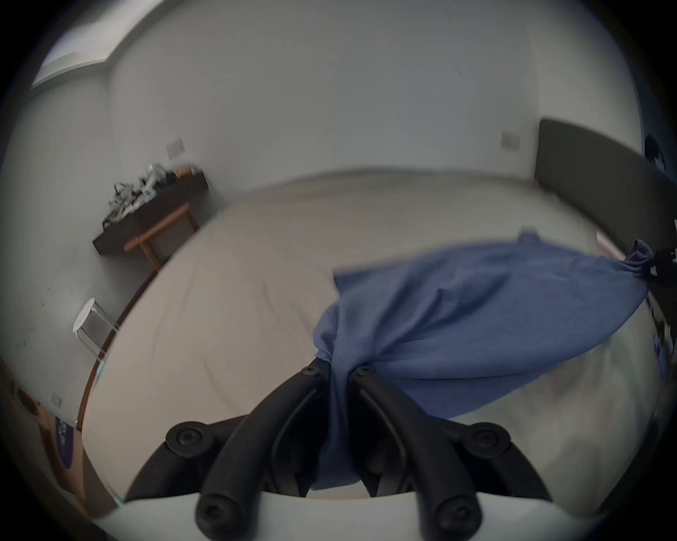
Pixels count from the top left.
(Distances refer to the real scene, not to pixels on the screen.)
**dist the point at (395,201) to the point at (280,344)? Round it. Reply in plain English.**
About 0.59 meters.

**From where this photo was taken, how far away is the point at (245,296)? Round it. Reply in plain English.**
Maybe 0.40 meters.

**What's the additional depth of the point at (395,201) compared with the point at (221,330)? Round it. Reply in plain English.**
0.33 meters.

